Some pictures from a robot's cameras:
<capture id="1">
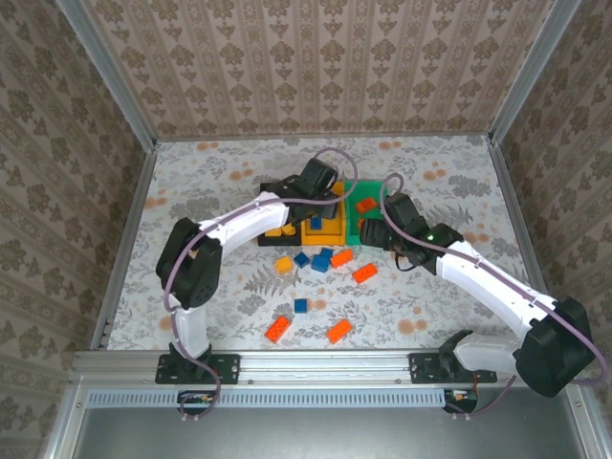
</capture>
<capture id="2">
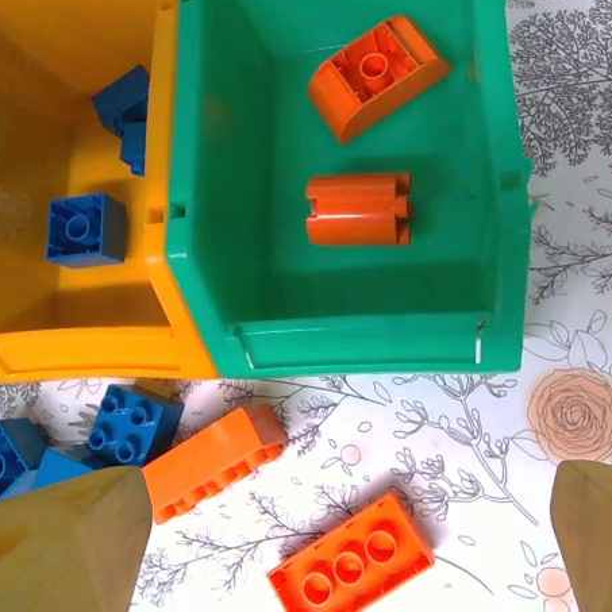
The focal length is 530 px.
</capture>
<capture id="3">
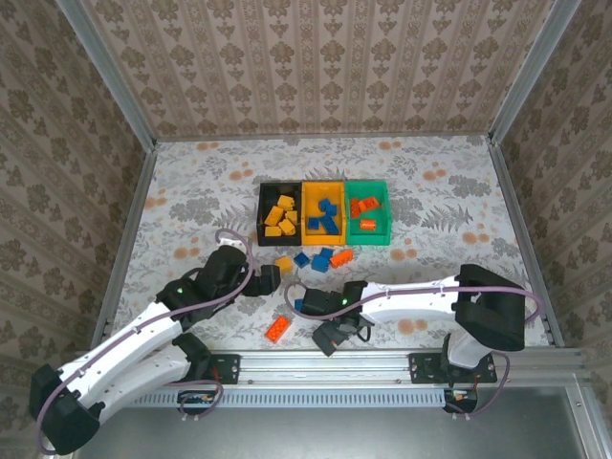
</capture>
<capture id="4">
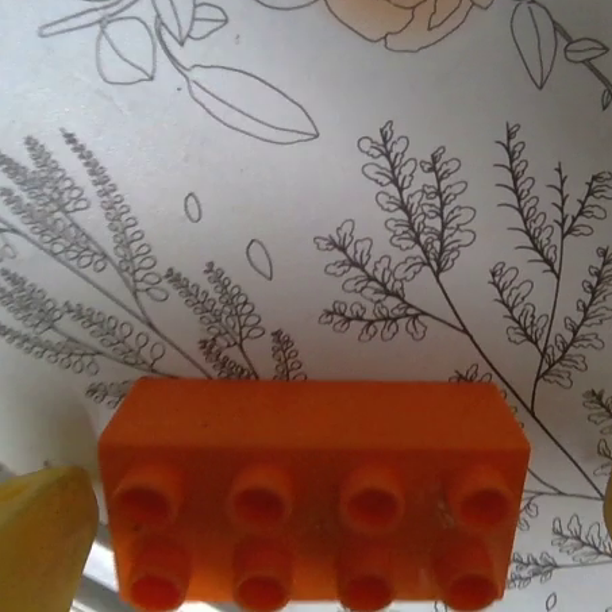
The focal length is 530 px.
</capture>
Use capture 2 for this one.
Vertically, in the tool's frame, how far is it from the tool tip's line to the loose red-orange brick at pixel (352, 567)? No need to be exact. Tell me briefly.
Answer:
Should be 12 cm down.
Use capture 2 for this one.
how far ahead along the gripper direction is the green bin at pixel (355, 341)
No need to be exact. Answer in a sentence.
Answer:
The green bin at pixel (355, 341) is 10 cm ahead.
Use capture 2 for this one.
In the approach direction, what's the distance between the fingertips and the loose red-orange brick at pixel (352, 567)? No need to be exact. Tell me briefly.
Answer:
8 cm ahead.
